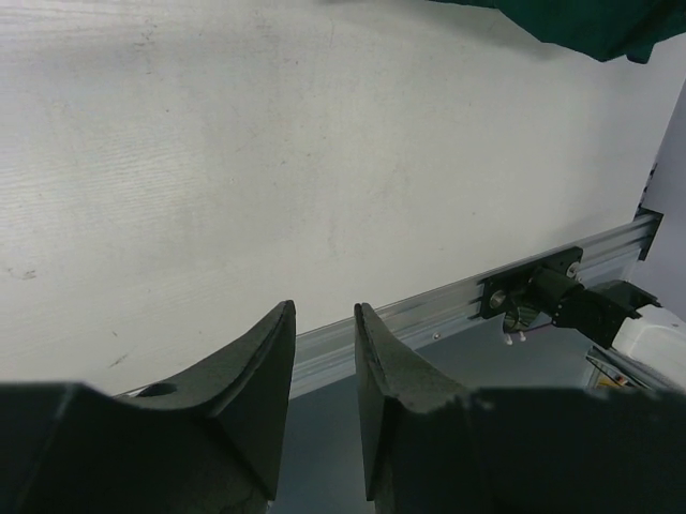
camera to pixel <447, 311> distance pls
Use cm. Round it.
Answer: 56 cm
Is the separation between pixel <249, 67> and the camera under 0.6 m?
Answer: yes
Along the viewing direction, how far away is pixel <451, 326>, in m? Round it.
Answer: 0.58 m
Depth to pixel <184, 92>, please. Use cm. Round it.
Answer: 30 cm
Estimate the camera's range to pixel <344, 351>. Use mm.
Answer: 502 mm
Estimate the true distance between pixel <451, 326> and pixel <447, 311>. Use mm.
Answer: 33 mm
